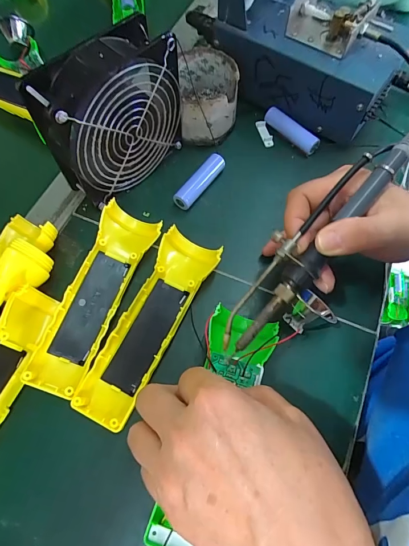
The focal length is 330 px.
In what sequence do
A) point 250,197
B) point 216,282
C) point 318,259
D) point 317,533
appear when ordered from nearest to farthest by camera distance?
point 317,533
point 318,259
point 216,282
point 250,197

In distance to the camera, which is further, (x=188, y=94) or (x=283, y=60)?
(x=188, y=94)

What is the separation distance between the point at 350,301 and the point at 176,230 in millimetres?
165

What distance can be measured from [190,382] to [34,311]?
0.522 feet

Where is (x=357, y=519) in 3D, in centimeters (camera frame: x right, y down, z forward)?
(6.0, 9.7, 13.1)

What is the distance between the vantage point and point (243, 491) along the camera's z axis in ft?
0.462

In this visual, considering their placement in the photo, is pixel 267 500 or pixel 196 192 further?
pixel 196 192

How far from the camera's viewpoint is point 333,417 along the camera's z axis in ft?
0.826

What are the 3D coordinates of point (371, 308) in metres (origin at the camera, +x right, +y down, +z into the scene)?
(0.144, 0.031, 0.286)

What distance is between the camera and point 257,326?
0.738 ft

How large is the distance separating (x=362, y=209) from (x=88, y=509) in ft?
0.917

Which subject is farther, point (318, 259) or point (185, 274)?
point (185, 274)

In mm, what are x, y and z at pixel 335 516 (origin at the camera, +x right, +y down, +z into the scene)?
(51, 95, 130)

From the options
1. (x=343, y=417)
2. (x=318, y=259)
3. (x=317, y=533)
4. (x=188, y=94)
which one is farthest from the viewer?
(x=188, y=94)

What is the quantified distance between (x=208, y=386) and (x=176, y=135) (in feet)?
0.881

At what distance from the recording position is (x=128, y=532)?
223mm

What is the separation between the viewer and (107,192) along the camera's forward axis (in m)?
0.310

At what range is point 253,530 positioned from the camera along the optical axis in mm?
134

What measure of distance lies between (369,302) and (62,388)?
262 millimetres

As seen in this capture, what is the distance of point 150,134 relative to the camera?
11.86 inches

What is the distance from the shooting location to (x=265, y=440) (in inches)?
5.86

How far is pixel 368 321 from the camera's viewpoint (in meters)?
0.282

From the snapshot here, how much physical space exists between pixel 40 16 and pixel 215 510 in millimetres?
723
